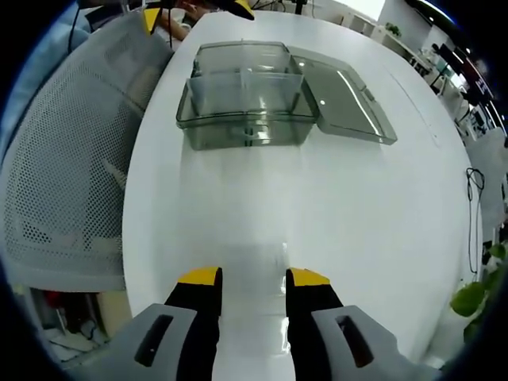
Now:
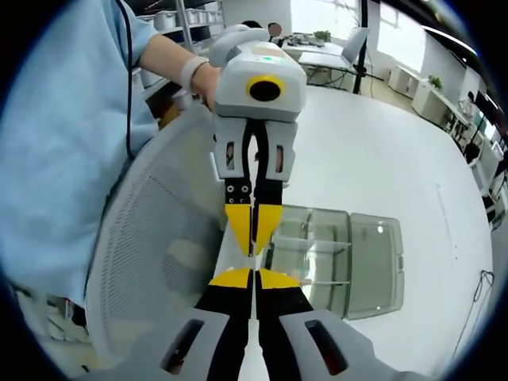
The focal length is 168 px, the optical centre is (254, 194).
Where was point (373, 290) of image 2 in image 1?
[348, 112]
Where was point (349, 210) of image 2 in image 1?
hidden
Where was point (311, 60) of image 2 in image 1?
out of view
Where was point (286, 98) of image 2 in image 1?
out of view
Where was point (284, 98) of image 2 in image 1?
out of view
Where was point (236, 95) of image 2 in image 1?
out of view
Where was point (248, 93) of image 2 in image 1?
out of view
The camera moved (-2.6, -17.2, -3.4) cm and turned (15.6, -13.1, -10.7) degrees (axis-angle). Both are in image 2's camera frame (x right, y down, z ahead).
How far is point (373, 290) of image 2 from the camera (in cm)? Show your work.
In image 1: (348, 112)
Lens distortion: too large to triangulate
Estimated depth ≈ 17.3 cm
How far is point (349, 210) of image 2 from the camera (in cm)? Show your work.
In image 1: hidden, so can't triangulate
Estimated depth ≈ 27.5 cm
